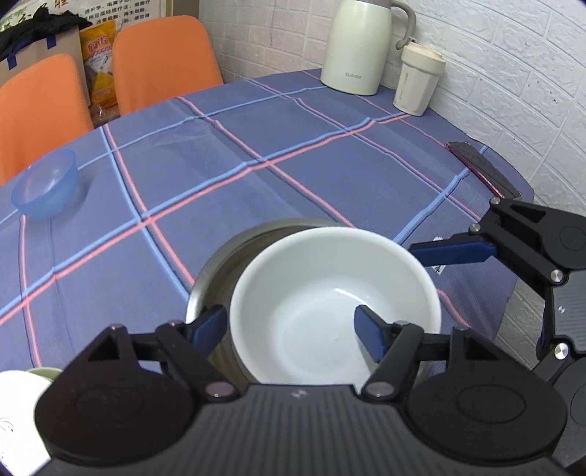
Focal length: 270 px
Is point (281, 353) or point (457, 209) the nearer one? -> point (281, 353)
I'd like to know the distance between point (136, 216) and point (101, 123). Measure in meters. -> 0.910 meters
Camera-to-point (429, 211) range? Measure in meters. -> 0.286 meters
Between point (457, 209) and point (464, 129), how far is it? Measure in meters. -> 0.306 meters
Tell me the distance from the camera to point (136, 216). Measure in meters. -> 0.228 meters
